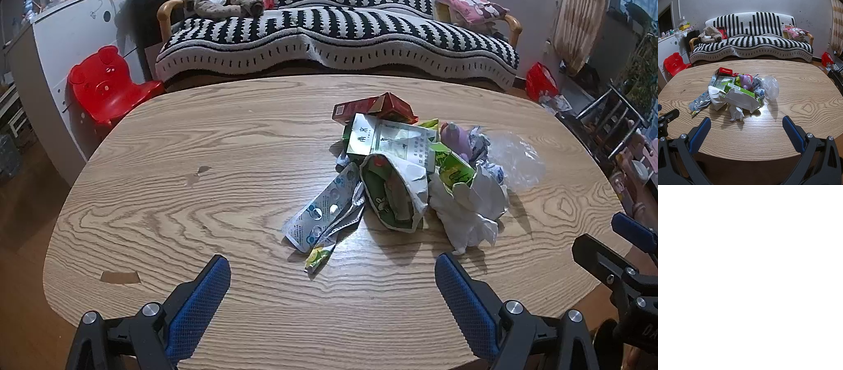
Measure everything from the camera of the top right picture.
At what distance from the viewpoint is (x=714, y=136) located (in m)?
0.21

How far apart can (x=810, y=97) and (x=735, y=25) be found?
1440 mm

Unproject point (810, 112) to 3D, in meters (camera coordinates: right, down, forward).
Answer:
(0.215, 0.068, 0.253)

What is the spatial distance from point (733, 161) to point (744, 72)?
38.4 cm

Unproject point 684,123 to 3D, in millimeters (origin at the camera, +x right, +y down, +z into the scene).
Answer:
(-239, 113, 236)

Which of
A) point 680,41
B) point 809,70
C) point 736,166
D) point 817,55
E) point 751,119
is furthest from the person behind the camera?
point 817,55

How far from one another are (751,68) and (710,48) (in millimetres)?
749

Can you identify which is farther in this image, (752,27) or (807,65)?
(752,27)

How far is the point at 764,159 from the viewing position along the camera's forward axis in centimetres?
16.8

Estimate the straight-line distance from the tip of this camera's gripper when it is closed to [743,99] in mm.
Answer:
117

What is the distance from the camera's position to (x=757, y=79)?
300 millimetres

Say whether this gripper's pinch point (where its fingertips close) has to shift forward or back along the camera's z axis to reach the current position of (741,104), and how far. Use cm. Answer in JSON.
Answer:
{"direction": "forward", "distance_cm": 11.6}

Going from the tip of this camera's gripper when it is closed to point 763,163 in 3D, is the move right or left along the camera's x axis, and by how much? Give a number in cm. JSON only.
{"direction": "right", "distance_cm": 4.0}

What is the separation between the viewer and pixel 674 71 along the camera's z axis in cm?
89.2

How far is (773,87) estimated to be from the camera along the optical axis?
256mm

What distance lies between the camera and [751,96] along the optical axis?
0.25m

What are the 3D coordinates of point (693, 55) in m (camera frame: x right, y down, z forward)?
(-0.749, -0.495, 0.892)

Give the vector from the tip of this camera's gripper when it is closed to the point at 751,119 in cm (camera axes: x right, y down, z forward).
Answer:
(0.7, 4.3, 12.4)

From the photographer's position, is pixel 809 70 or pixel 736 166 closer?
pixel 736 166

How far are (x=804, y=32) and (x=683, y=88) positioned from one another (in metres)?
1.44

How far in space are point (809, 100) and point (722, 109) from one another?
32.8cm

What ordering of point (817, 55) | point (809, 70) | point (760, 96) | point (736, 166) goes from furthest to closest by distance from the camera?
point (817, 55), point (809, 70), point (760, 96), point (736, 166)

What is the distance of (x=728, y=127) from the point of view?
23.6cm

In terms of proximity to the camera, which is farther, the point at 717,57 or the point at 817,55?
the point at 817,55

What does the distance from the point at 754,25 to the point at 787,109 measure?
140.0cm

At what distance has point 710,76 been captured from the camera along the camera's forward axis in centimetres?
43.4

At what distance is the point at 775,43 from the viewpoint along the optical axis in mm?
840
